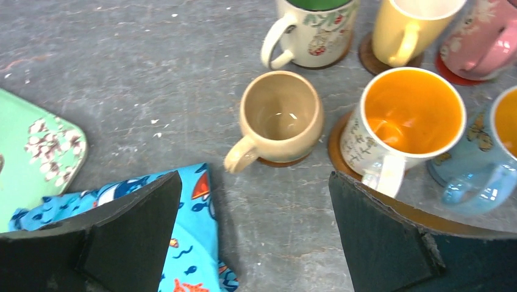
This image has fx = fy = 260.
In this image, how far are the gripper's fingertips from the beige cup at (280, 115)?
23.0 centimetres.
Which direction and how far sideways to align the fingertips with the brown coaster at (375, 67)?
17.3 centimetres to the right.
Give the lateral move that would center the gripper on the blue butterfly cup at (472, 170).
22.4 centimetres to the right.
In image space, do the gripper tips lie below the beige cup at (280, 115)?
Yes.
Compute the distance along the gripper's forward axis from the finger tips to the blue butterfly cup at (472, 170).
7.0 centimetres.
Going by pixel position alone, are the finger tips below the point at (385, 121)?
Yes.
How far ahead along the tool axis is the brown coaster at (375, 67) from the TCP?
24.8 centimetres.
